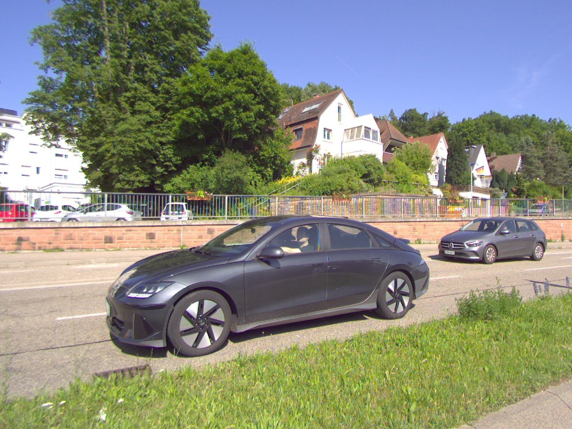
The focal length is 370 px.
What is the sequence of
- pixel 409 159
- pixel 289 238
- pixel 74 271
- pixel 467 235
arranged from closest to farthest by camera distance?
1. pixel 289 238
2. pixel 74 271
3. pixel 467 235
4. pixel 409 159

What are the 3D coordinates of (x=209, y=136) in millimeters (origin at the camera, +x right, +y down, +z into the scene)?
(-5940, -5833, 29246)

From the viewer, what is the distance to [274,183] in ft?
89.4

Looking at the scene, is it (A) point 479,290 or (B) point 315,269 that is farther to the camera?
(A) point 479,290

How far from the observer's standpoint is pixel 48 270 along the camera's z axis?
353 inches

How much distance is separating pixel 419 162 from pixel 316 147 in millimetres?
12264

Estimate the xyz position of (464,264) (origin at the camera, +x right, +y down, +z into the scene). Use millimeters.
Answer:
(5516, 1482, 11259)

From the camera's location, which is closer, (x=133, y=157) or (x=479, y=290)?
(x=479, y=290)

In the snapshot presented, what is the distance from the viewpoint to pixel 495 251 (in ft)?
41.0

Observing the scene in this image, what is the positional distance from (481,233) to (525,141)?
71.0 m

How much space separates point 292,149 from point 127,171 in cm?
1537

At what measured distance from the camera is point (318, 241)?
17.2ft

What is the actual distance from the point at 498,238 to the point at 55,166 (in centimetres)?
5352

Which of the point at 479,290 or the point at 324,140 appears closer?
the point at 479,290

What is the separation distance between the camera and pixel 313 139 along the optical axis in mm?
34126

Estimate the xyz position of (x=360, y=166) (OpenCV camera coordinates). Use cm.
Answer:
(534, -334, 2645)

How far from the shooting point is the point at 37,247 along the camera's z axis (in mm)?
12813

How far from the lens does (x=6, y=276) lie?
8.38 metres

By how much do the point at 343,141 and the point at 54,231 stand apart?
91.6ft

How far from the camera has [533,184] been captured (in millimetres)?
61679

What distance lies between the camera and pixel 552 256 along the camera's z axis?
13.8 meters

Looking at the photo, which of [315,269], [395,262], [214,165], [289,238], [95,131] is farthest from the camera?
[95,131]

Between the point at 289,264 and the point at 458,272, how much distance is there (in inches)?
271
